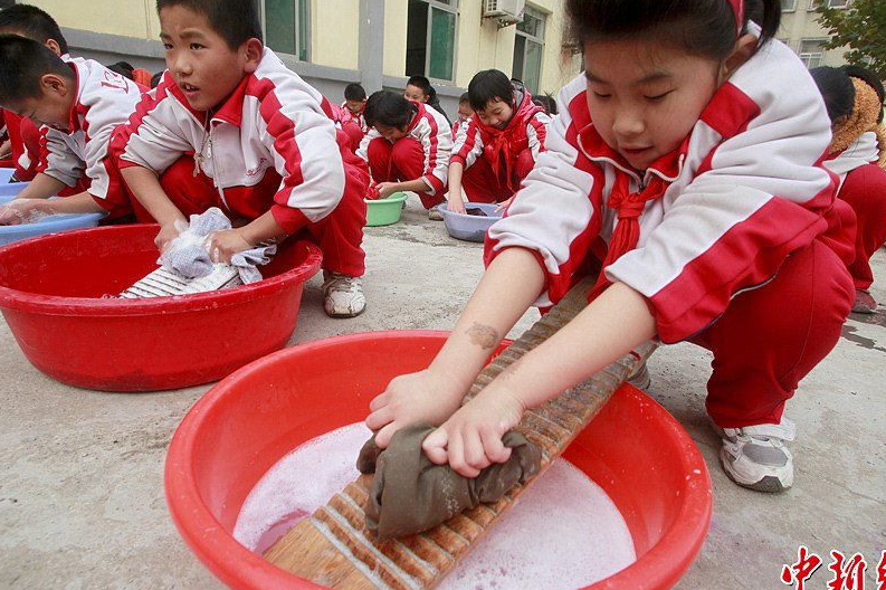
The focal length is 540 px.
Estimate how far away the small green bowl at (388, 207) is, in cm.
297.1
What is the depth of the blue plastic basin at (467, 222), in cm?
264.9
